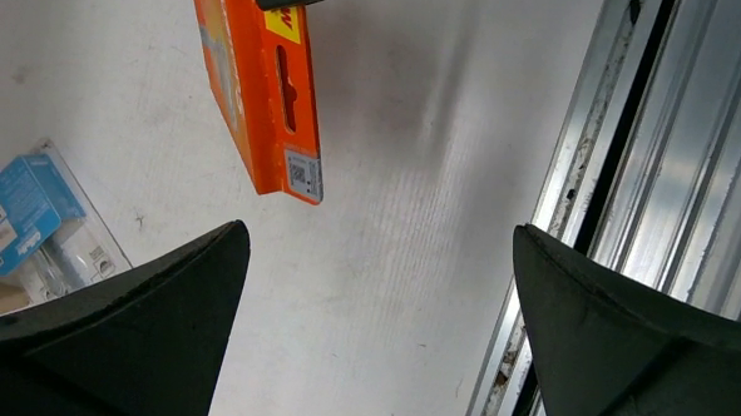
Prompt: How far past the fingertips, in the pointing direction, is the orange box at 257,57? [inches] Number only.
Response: 2.9

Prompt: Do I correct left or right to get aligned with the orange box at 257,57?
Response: left

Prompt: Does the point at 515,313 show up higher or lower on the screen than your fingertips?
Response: lower

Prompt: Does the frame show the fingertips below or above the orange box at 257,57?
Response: below

